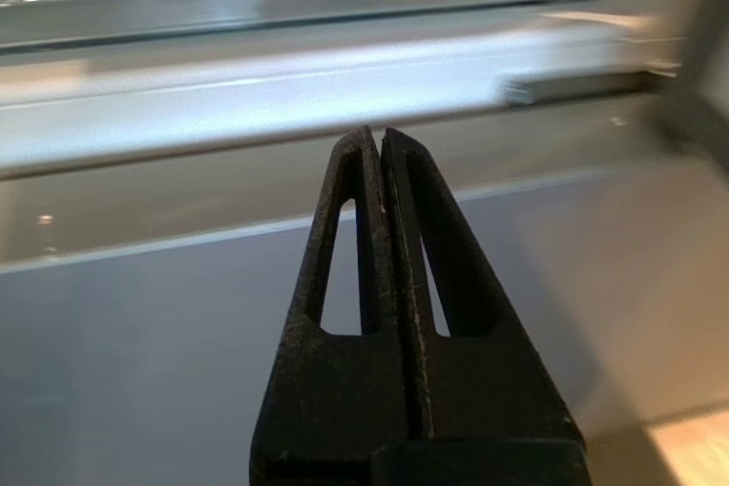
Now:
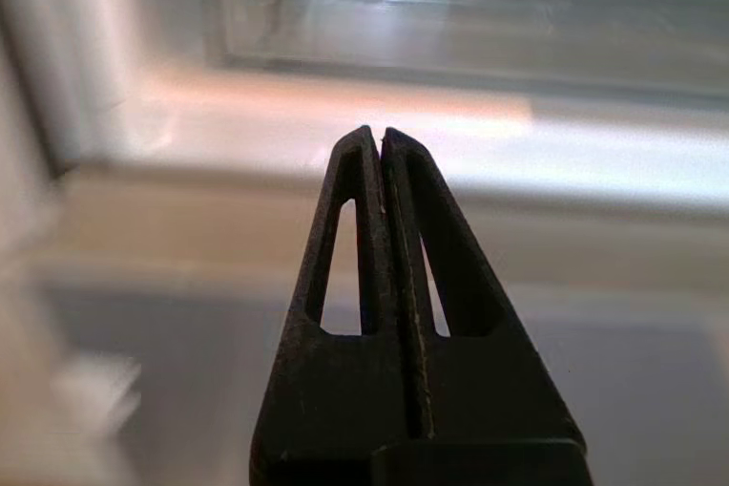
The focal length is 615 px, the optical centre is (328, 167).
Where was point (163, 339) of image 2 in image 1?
out of view
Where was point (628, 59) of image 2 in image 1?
[189, 1]
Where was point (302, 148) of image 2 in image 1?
out of view
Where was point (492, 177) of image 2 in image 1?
[98, 148]
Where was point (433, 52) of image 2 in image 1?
out of view
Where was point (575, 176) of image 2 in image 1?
[185, 130]
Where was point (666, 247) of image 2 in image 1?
[281, 182]
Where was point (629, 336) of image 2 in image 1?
[264, 279]
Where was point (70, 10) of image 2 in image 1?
out of view
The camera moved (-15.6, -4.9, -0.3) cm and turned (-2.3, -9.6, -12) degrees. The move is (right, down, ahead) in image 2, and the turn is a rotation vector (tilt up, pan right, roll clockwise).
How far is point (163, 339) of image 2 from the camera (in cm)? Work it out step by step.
In image 1: out of view, so can't triangulate
Depth ≈ 35.0 cm
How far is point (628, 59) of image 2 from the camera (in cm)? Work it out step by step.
In image 1: (189, 1)
Lens distortion: small
Without the rotation = (189, 1) rotated by (2.3, 9.6, 12) degrees = (332, -37)
Parallax in x = 332 − 628 = -296 px
Pixels from centre = 332 − 328 = 4 px
Depth = (focal length × move right − pixels from centre × move ahead) / parallax = (615 × (-15.6) − 4 × (-0.3)) / (-296) = (-9594 − (-1.2)) / (-296) = -9592.8 / (-296) = 32.4 cm
